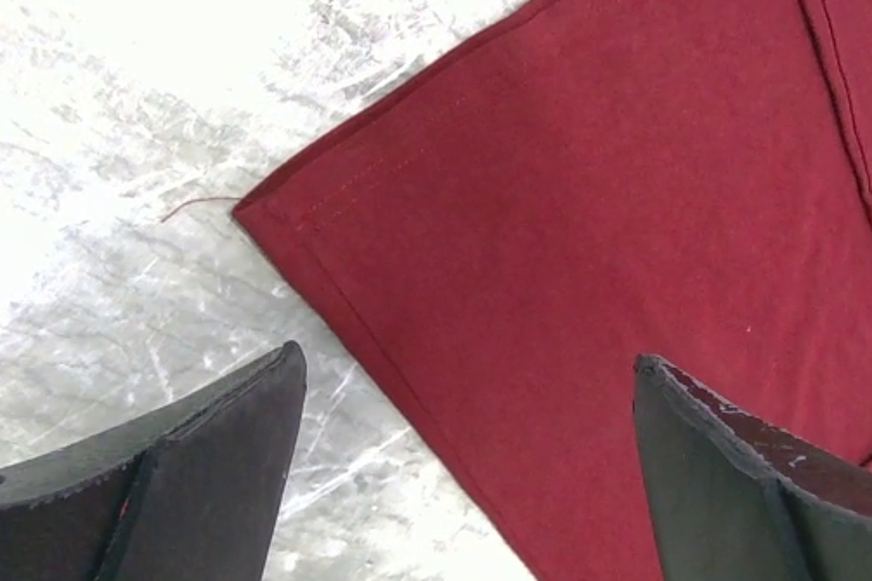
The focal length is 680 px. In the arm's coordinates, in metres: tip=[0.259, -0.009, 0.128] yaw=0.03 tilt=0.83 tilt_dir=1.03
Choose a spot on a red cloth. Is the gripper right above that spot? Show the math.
Red cloth: at (701, 160)
Spot straight below the gripper: (319, 274)
Offset right in the image ≈ 0.183 m
Offset up in the image ≈ 0.040 m
Image right, in the arm's axes = (cos(yaw), sin(yaw)) = (cos(0.03), sin(0.03)) = (1.000, 0.030)
Image up, in the arm's axes = (-sin(yaw), cos(yaw)) = (-0.030, 1.000)
Move = offset right × image right + offset up × image up = 0.183 × (1.000, 0.030) + 0.040 × (-0.030, 1.000) = (0.182, 0.045) m
New position = tip + move = (0.259, -0.009) + (0.182, 0.045) = (0.441, 0.036) m
Distance to move = √(0.182² + 0.045²) = 0.187 m
Lined up (within 0.02 m)? 0.187 ≥ 0.02, so no
